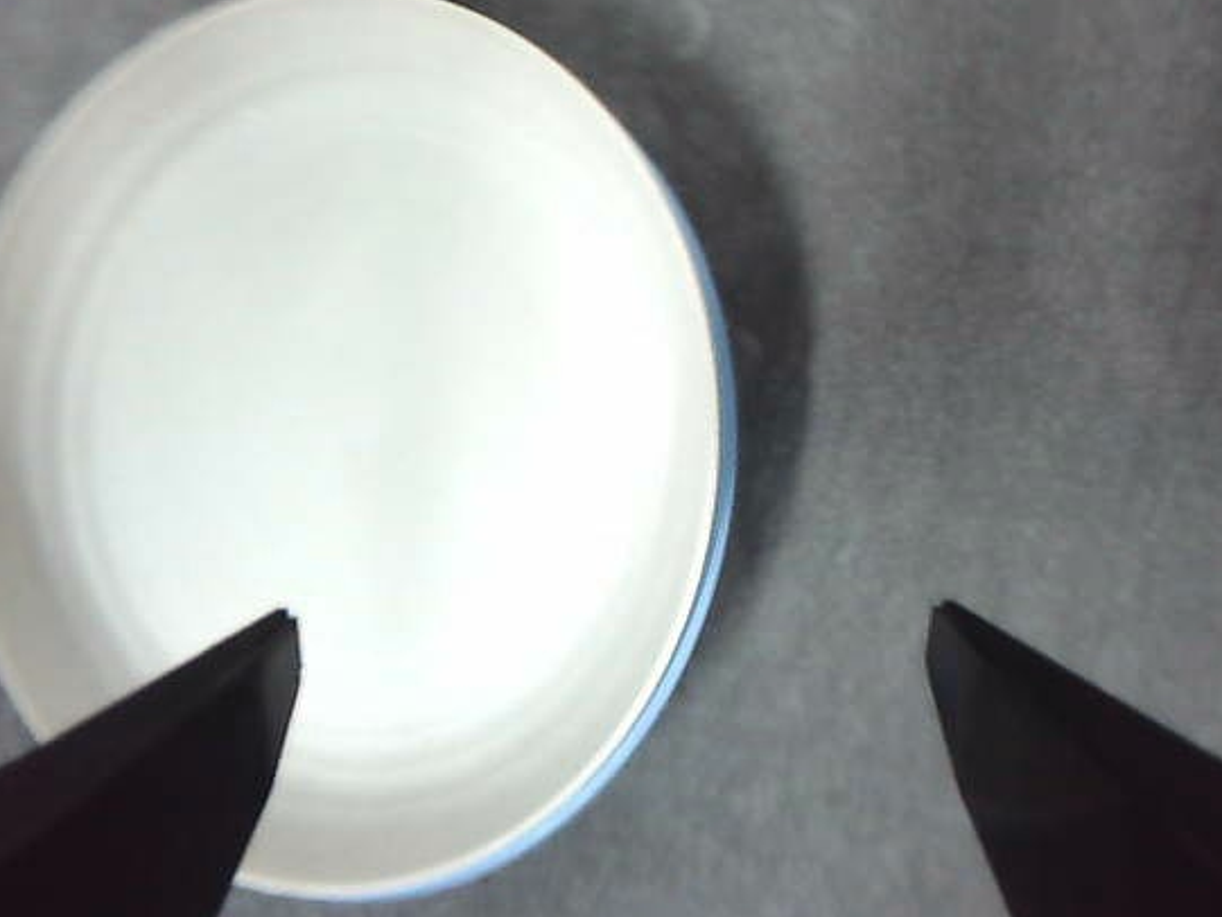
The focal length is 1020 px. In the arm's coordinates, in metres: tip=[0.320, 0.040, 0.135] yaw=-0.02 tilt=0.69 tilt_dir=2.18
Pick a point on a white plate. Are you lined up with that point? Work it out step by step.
White plate: at (342, 335)
Going straight down, the gripper lands at: (831, 611)
Error right in the image ≈ -0.125 m
Error up in the image ≈ 0.069 m
Image right, in the arm's axes = (cos(yaw), sin(yaw)) = (cos(-0.02), sin(-0.02)) = (1.000, -0.020)
Image up, in the arm's axes = (-sin(yaw), cos(yaw)) = (0.020, 1.000)
Move = error right * image right + error up * image up = -0.125 * (1.000, -0.020) + 0.069 * (0.020, 1.000) = (-0.124, 0.072) m
Target = tip + move = (0.320, 0.040) + (-0.124, 0.072) = (0.196, 0.112) m
Length of the move = sqrt((-0.124)^2 + 0.072^2) = 0.143 m
Lined up (within 0.02 m)? 0.143 >= 0.02, so no
